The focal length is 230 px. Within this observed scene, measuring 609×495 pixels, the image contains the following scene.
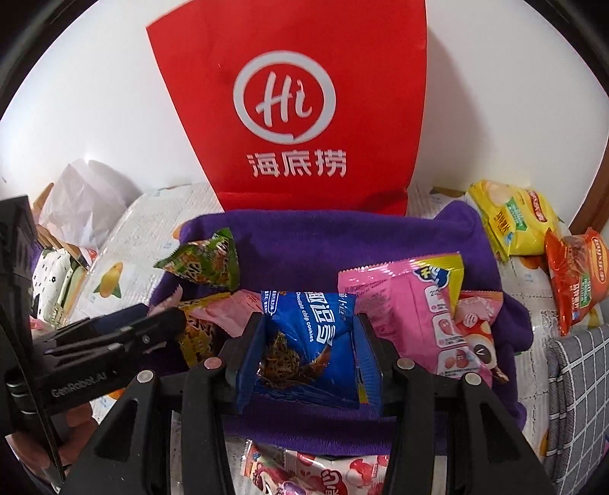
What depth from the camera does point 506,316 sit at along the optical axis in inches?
5.55

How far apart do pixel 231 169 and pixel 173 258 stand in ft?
0.36

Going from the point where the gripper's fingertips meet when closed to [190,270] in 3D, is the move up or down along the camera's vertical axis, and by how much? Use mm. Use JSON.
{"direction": "up", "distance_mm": 26}

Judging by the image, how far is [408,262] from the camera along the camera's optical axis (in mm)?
168

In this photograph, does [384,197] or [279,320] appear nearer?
[279,320]

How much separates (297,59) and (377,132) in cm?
8.7

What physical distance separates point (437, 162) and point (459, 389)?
0.32 metres

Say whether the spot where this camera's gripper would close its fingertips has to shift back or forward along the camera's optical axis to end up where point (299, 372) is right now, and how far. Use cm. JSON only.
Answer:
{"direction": "back", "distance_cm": 2.5}

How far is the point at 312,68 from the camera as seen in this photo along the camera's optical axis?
0.13 meters

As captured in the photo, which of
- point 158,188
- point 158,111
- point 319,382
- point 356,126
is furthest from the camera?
point 158,188

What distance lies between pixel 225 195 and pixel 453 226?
259 mm

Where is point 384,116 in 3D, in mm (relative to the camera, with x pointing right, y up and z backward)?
(59, 111, -152)

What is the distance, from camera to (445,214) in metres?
0.23

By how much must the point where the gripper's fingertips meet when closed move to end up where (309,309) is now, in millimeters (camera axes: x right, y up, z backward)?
(-1, 11, 12)

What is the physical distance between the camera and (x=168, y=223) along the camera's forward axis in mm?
324

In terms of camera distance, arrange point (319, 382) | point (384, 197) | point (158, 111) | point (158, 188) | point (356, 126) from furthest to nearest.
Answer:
point (158, 188)
point (158, 111)
point (384, 197)
point (356, 126)
point (319, 382)

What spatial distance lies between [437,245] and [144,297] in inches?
13.73

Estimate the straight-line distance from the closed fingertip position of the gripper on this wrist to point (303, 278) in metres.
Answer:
0.10

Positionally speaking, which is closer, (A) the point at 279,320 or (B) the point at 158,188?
(A) the point at 279,320

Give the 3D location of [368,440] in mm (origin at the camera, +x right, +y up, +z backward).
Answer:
(40, -121, -118)

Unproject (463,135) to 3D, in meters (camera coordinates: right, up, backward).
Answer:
(0.212, 0.170, -0.238)

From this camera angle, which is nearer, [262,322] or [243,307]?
[262,322]

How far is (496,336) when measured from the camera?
140mm

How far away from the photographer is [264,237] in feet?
0.83

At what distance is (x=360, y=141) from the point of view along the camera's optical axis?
0.17 metres

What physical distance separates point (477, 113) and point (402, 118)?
0.589 feet

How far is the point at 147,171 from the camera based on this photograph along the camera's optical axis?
37.6 cm
